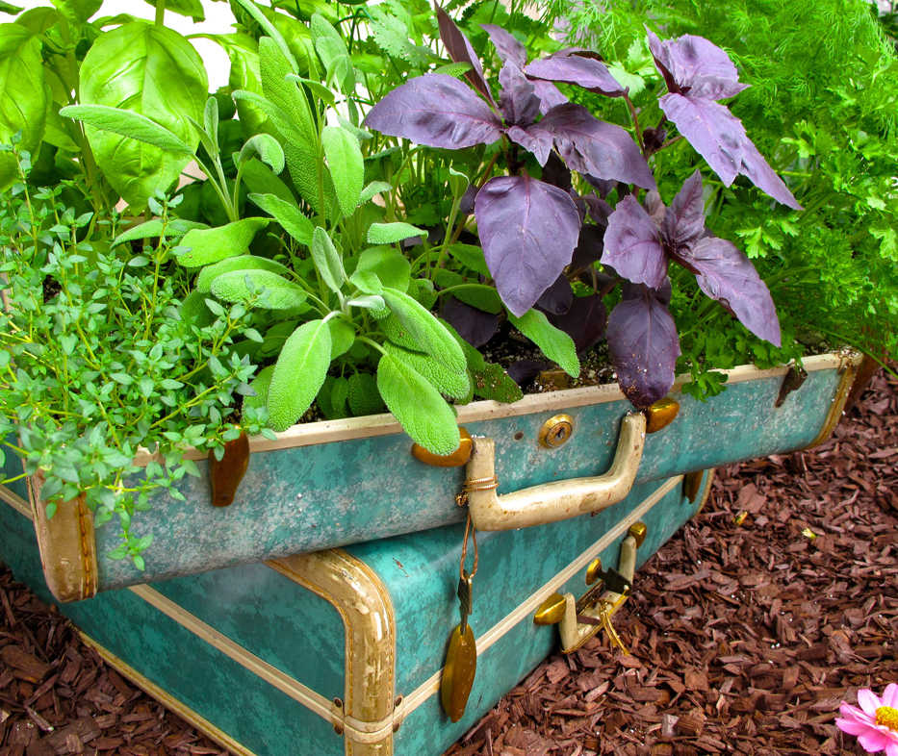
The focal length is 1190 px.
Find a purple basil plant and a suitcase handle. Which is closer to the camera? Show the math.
Purple basil plant: at (604, 161), depth ~ 70.3 cm
Suitcase handle: at (553, 491), depth ~ 78.7 cm
Comparison: 70.3 < 78.7
Closer to the camera: purple basil plant
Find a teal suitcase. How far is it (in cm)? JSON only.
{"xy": [416, 491], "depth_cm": 74.7}
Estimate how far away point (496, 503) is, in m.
0.758
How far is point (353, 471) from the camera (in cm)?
71.3
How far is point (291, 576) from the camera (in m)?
0.734
